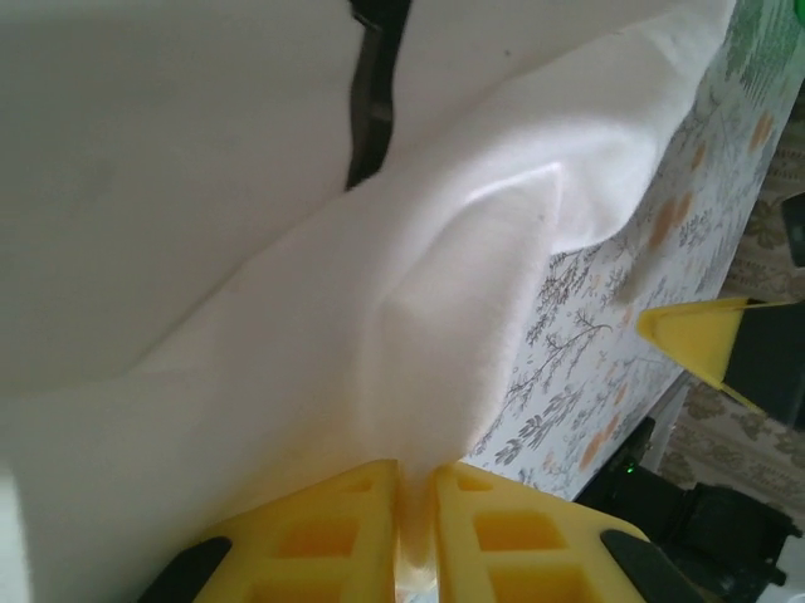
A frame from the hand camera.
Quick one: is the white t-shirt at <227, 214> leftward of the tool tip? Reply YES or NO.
YES
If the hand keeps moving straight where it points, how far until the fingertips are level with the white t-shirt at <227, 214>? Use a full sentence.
Along where the gripper points, the separation between its tips and the white t-shirt at <227, 214> is 0.027 m.
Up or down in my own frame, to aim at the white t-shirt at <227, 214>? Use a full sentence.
Aiming the end effector at the white t-shirt at <227, 214> requires, in the camera image, a move up.
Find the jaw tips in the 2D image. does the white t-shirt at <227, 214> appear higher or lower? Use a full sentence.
In the 2D image, the white t-shirt at <227, 214> appears higher than the jaw tips.
